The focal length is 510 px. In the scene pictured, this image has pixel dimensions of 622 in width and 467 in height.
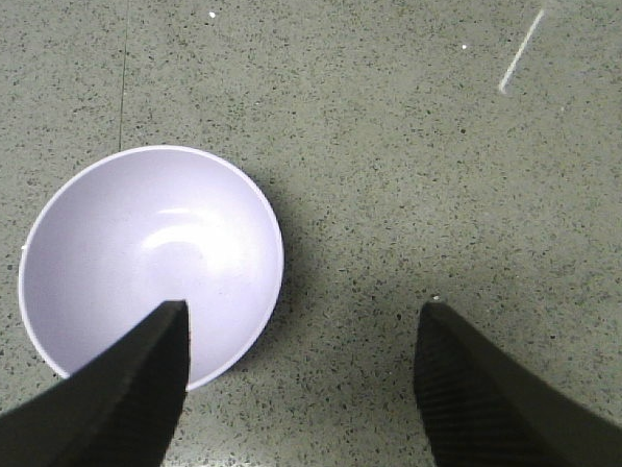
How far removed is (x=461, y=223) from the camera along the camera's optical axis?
33.6 cm

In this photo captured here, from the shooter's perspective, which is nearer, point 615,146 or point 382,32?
point 615,146

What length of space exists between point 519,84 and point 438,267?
0.154 meters

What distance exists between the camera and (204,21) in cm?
38.7

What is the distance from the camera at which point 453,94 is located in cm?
36.9

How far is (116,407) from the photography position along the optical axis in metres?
0.075

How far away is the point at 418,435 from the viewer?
11.65 inches

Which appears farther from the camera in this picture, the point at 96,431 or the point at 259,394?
the point at 259,394

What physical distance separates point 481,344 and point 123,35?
1.219 ft

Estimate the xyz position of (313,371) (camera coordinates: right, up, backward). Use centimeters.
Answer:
(0.1, -8.0, -30.5)

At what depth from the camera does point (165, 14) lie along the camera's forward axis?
38.8 cm

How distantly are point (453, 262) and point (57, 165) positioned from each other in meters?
0.267

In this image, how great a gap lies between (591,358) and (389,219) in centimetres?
14.2

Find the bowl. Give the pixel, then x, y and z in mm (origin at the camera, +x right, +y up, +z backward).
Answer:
(152, 260), at (-95, -16, -312)

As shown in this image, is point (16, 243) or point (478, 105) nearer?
point (16, 243)

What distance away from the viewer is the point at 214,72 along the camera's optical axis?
371mm

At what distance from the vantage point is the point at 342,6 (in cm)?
39.3

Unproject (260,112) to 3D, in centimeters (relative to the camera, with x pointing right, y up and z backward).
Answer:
(-3.5, 8.6, -36.1)
